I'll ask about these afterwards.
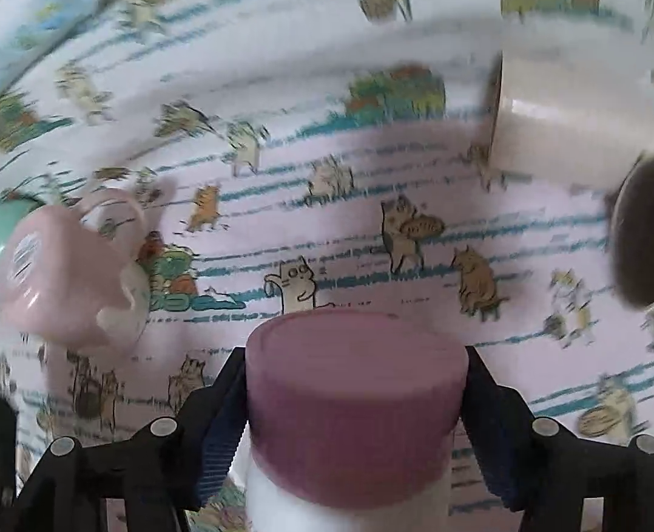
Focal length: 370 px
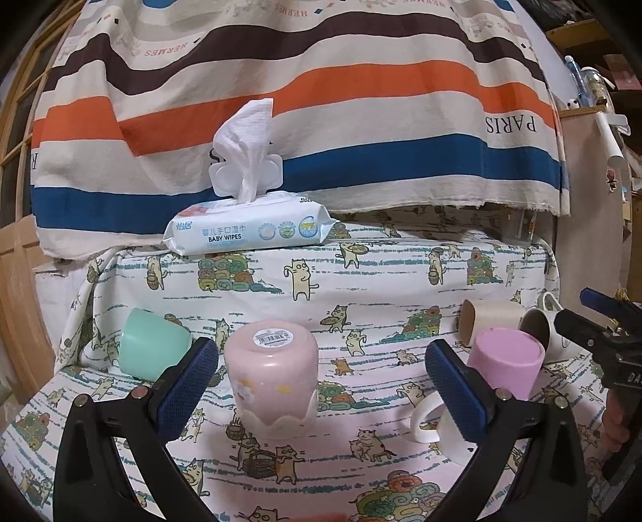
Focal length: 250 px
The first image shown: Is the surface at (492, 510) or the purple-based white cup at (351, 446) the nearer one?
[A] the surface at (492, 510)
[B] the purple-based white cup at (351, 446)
B
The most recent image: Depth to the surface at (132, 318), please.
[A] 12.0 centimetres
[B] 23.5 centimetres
B
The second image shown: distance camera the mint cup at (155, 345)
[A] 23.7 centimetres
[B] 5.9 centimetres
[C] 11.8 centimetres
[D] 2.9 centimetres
A
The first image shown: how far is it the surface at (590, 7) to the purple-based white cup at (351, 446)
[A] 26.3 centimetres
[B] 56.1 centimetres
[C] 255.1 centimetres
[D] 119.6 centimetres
A
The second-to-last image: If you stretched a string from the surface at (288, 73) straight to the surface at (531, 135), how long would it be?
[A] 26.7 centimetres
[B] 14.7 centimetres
B
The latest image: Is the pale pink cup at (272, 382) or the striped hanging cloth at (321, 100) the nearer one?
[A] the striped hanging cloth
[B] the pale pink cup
B
